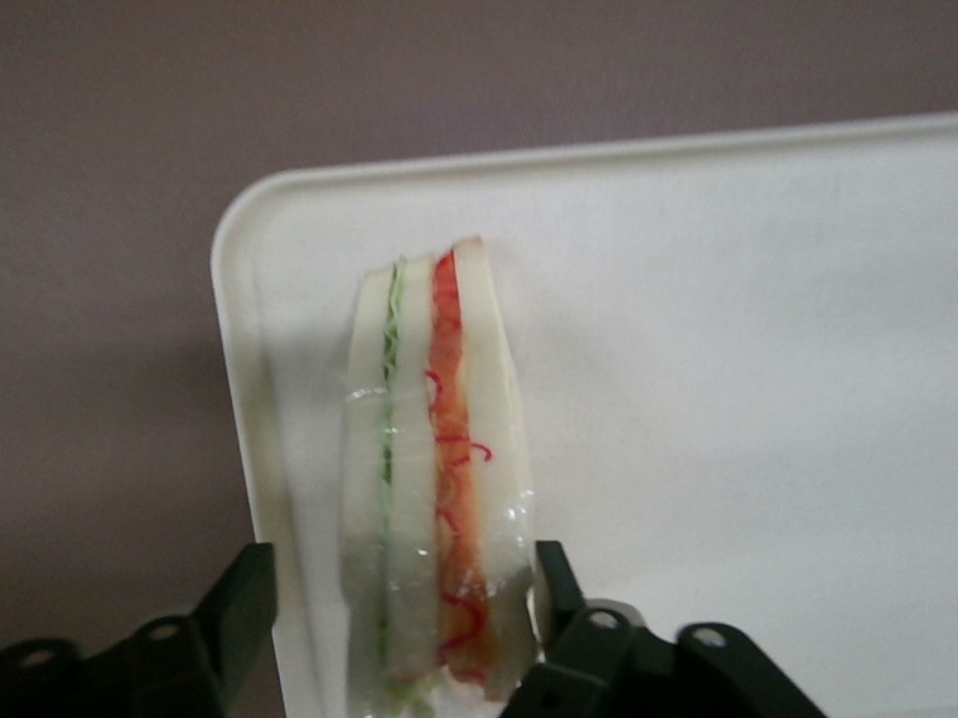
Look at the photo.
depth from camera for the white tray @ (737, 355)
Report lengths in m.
0.227m.

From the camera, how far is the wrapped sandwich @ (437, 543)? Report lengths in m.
0.152m.

